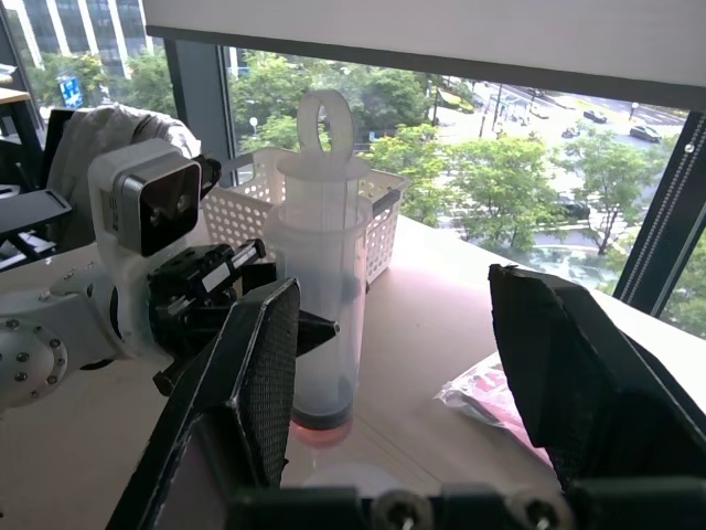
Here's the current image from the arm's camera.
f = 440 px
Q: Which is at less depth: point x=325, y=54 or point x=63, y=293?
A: Point x=63, y=293.
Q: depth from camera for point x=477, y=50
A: ~0.630m.
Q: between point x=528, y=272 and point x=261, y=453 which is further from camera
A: Point x=528, y=272.
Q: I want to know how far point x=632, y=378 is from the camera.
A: ~0.061m.
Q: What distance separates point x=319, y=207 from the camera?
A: ~0.214m.
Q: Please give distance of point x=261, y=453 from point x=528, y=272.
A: ~0.063m.
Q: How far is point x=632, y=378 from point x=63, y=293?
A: ~0.275m.
